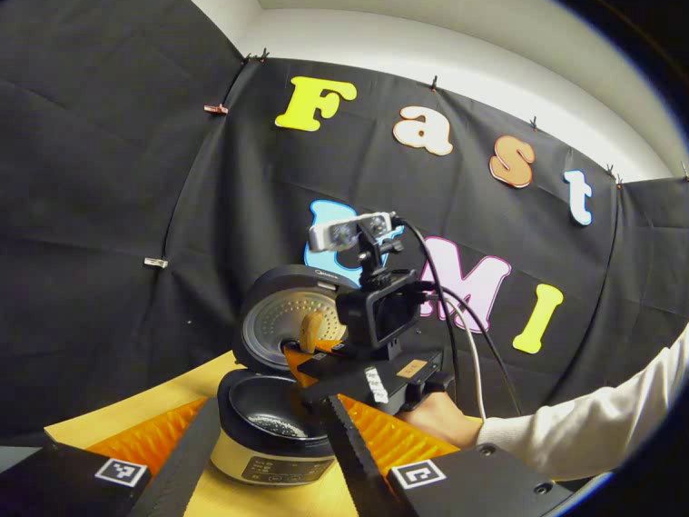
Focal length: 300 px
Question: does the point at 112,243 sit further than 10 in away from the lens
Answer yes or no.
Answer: yes

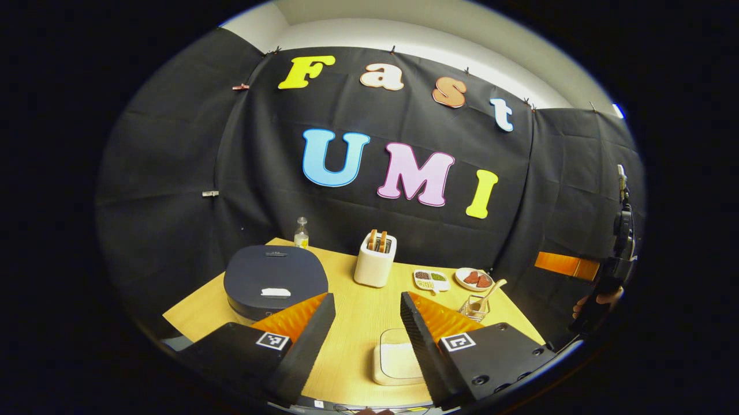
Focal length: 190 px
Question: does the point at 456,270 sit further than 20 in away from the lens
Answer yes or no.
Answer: yes

